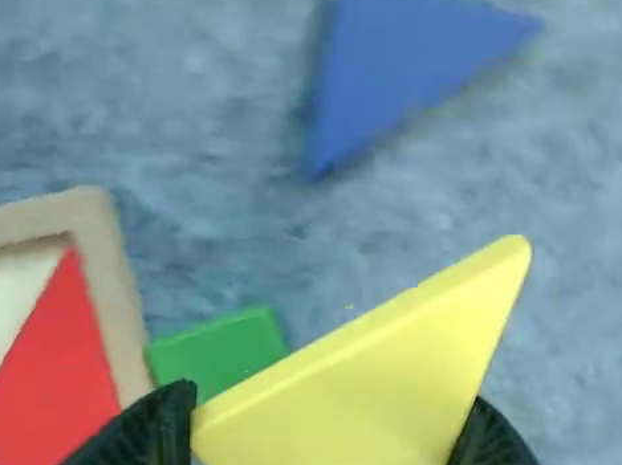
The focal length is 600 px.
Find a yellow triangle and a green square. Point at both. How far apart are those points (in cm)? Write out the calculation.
Yellow triangle: pixel (332, 443), depth ≈ 11.3 cm
Green square: pixel (226, 350), depth ≈ 15.5 cm
Gap across the image ≈ 2.6 cm
Depth gap = 15.5 − 11.3 = 4.2 cm
Distance = √(gap across the image² + depth gap²) = √(2.6² + 4.2²) = 4.9 cm
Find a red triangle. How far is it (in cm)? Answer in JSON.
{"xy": [49, 399], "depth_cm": 16.1}
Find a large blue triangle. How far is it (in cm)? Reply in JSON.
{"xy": [402, 49], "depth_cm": 13.6}
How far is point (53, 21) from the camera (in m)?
0.152
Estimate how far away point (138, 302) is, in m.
0.161
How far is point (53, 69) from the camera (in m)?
0.155
